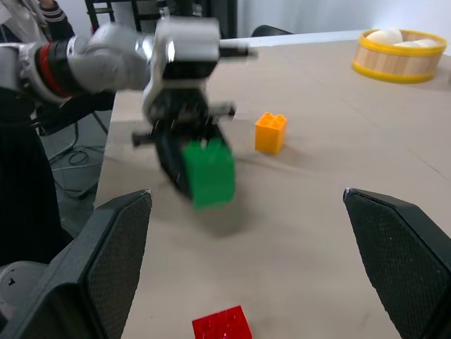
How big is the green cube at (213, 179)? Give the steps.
Actual size ≈ 4.8 cm
Edges: (206, 145), (218, 203)
Apparent size = sqrt((218 - 206)^2 + (203 - 145)^2) = 59 px
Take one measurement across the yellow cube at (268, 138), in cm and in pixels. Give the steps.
Actual size ≈ 4.7 cm
Edges: (267, 153), (272, 114)
Apparent size = sqrt((272 - 267)^2 + (153 - 114)^2) = 39 px
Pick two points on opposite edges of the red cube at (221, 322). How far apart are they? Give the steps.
Actual size ≈ 3.0 cm
Edges: (192, 322), (246, 322)
Apparent size = 246 - 192 = 54 px
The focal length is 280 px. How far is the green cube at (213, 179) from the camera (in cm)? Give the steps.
Depth = focal length * actual size / apparent size = 280 * 4.8 / 59 = 22.8 cm
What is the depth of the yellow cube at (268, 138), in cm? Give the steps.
Depth = focal length * actual size / apparent size = 280 * 4.7 / 39 = 33.7 cm
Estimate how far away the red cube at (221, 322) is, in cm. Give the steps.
Depth = focal length * actual size / apparent size = 280 * 3.0 / 54 = 15.6 cm
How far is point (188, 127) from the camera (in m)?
0.263
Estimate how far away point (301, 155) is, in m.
0.345
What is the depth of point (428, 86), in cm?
52.9
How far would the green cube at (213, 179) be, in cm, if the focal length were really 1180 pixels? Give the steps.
Depth = focal length * actual size / apparent size = 1180 * 4.8 / 59 = 96.0 cm
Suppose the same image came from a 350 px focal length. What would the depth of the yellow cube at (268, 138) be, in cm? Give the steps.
Depth = focal length * actual size / apparent size = 350 * 4.7 / 39 = 42.2 cm
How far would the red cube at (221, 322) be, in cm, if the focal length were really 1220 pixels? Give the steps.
Depth = focal length * actual size / apparent size = 1220 * 3.0 / 54 = 67.8 cm
